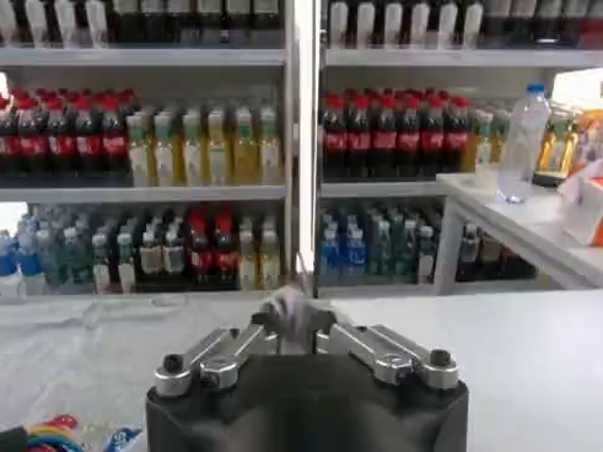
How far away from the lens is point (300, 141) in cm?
103.7

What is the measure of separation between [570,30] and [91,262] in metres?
1.530

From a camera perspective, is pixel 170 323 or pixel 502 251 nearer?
pixel 170 323

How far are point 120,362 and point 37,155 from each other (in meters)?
0.969

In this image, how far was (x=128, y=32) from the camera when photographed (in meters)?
1.047

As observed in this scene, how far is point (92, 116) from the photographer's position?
107.7cm

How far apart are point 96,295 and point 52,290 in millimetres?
139

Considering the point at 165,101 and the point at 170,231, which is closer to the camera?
the point at 170,231

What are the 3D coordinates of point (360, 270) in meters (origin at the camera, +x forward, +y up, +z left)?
(1.257, -0.138, -0.179)

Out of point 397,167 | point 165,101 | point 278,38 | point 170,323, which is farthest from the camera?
point 165,101

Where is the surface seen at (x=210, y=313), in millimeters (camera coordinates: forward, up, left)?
(414, -90, 94)

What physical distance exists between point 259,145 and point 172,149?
0.241 meters

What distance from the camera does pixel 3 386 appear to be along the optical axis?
0.311 meters

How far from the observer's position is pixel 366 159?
3.910 feet

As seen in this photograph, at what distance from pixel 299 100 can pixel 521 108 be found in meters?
0.473

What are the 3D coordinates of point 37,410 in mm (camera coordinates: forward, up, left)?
(289, -137, 197)

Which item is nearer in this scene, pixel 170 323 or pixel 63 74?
pixel 170 323

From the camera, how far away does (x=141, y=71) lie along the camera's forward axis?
1339mm

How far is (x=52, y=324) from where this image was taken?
1.274 feet

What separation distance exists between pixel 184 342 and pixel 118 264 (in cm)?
93.8

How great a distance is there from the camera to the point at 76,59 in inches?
39.69

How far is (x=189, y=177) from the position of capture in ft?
3.709

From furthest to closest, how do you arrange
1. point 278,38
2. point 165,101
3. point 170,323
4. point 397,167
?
point 165,101 → point 397,167 → point 278,38 → point 170,323
